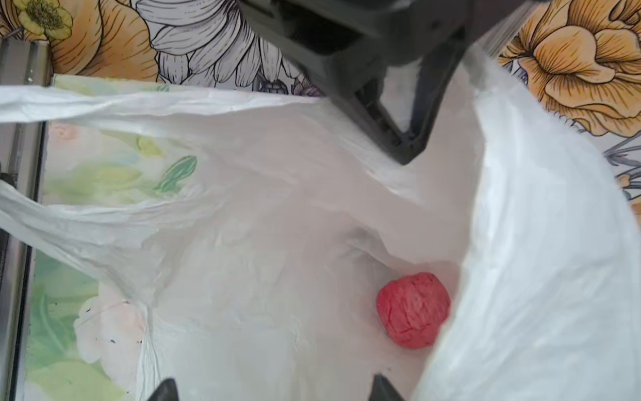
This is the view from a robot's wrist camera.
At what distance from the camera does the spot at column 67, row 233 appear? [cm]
Looks like 14.5 cm.
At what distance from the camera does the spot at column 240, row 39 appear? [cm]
Looks like 49.4 cm.
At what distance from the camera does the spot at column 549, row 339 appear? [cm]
Looks like 11.5 cm.
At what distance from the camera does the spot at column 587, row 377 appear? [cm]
Looks like 11.6 cm.
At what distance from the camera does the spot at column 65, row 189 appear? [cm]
Looks like 30.1 cm.
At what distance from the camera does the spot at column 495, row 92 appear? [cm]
Looks like 13.6 cm.
